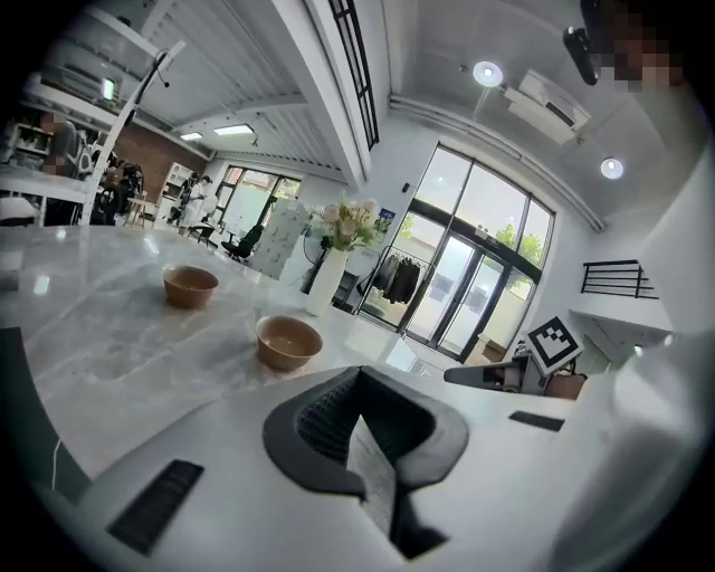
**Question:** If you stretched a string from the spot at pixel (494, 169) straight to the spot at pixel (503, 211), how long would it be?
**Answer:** Roughly 1.16 meters.

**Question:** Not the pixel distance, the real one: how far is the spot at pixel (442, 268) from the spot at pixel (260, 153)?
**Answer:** Roughly 5.50 meters.

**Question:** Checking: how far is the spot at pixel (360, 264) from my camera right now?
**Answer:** Roughly 3.34 meters.

